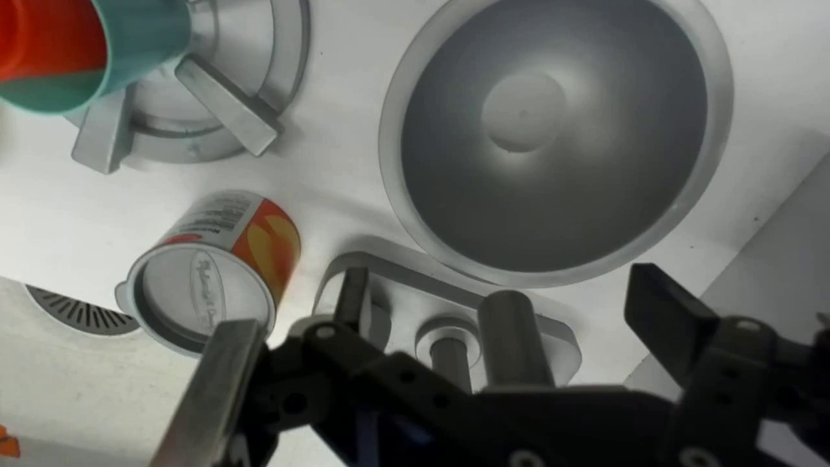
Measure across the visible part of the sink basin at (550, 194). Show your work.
True size ~ 17.3 cm
Edges: (379, 144), (724, 144)
Apparent size = 724 - 379 = 345 px
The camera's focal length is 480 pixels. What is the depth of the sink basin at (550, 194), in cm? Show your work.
Depth = focal length * true size / apparent size = 480 * 17.3 / 345 = 24.1 cm
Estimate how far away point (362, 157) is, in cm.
26.2
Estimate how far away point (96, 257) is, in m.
0.295
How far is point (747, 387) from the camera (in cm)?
9.0
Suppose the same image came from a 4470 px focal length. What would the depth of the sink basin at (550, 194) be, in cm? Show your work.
Depth = focal length * true size / apparent size = 4470 * 17.3 / 345 = 224.1 cm
